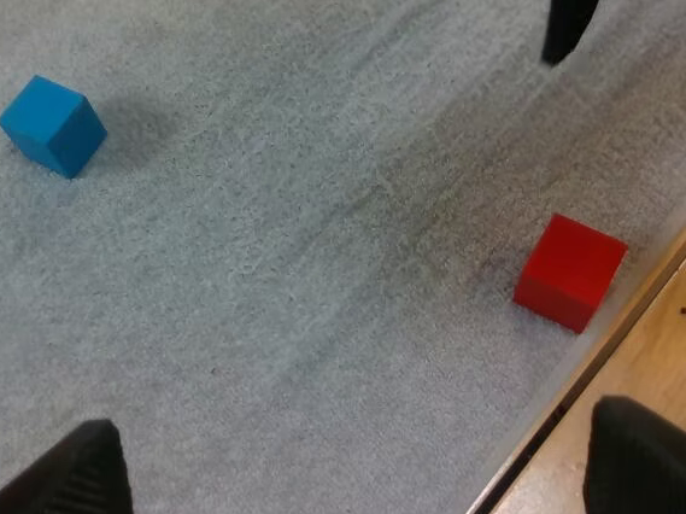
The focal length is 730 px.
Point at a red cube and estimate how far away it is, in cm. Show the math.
Location: (569, 270)
Edge pixels: (546, 317), (590, 229)
Apparent span = sqrt((590 - 546)^2 + (317 - 229)^2) = 98 px
True span ≈ 5.3 cm
Distance from the camera = focal length * true span / apparent span = 730 * 5.3 / 98 = 39.5 cm
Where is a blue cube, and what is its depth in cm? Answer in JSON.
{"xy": [53, 123], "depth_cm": 44.0}
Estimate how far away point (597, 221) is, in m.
0.42
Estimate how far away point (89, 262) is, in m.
0.44
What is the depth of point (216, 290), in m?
0.42
